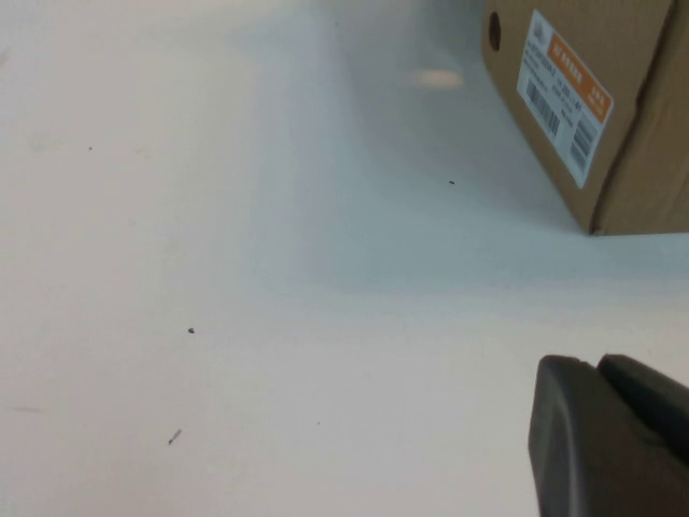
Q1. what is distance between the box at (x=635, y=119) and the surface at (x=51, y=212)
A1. ~279 mm

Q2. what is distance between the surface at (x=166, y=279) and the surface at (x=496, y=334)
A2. ~150 mm

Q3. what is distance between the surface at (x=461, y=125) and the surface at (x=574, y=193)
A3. ~98 mm

